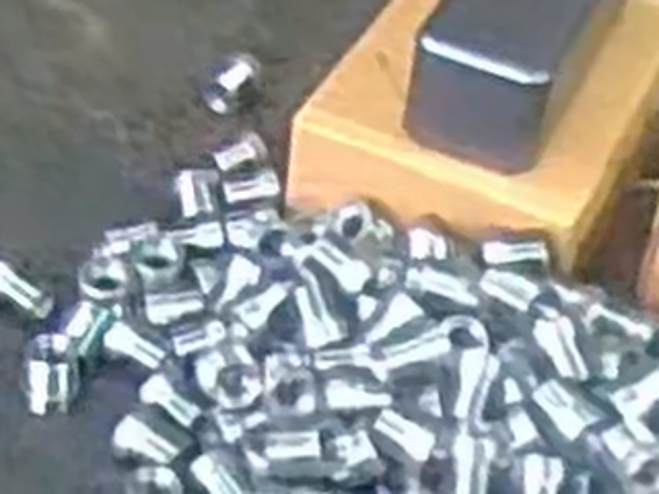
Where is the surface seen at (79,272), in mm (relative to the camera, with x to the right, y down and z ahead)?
(-95, 10, 621)

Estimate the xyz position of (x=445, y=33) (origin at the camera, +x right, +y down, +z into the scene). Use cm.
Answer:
(4.3, -7.9, 60.9)

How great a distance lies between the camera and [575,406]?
530 mm

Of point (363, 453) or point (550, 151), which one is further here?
point (550, 151)

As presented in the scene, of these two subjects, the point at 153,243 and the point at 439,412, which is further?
the point at 153,243

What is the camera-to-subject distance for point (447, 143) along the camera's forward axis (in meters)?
0.618

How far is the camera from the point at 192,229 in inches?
25.23

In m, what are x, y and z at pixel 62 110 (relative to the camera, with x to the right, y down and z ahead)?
(-0.117, -0.060, 0.715)

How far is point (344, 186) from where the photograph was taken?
648mm

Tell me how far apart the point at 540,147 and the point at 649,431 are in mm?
149

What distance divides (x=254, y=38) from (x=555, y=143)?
20.0 centimetres

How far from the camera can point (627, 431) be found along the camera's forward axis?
1.710 feet

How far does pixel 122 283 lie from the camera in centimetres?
61.7

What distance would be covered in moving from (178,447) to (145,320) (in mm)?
64

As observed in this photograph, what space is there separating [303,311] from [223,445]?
57mm

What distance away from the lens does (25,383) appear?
1.911 ft

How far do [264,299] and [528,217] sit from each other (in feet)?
0.339

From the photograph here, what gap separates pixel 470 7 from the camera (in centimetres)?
62.1

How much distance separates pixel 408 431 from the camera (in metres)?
0.543

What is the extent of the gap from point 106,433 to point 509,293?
147mm
